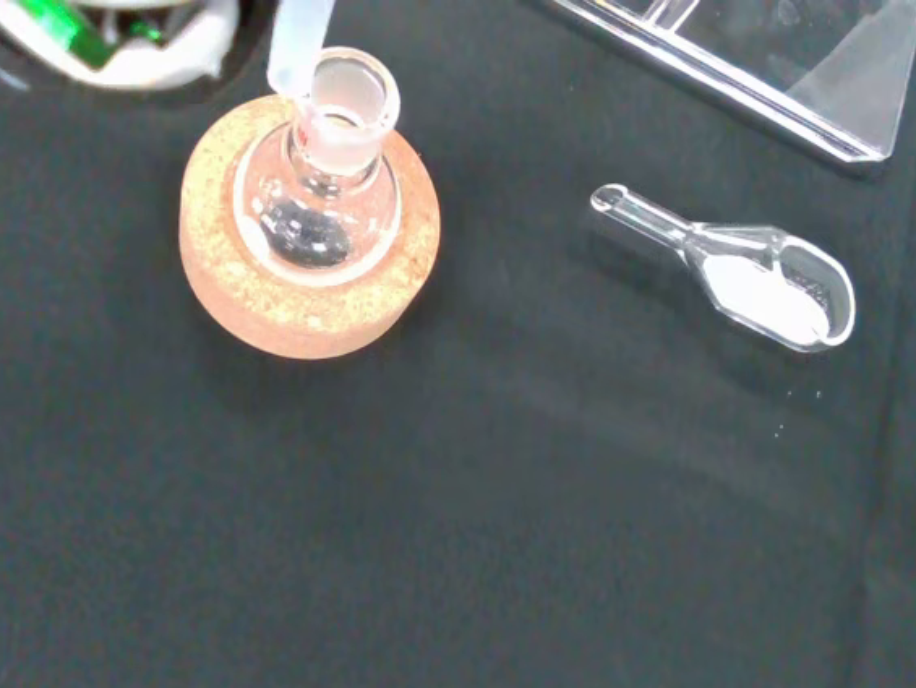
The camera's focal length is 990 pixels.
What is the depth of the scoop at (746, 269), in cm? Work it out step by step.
Physical size ≈ 10.8 cm
Edge pixels: (592, 196), (854, 321)
Size in the image = √((854 − 592)² + (321 − 196)²) = 290 px
Depth = focal length × physical size / size in the image = 990 × 10.8 / 290 = 36.9 cm
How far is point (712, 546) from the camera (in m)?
0.345
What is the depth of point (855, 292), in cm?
39.2
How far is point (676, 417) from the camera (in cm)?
35.4
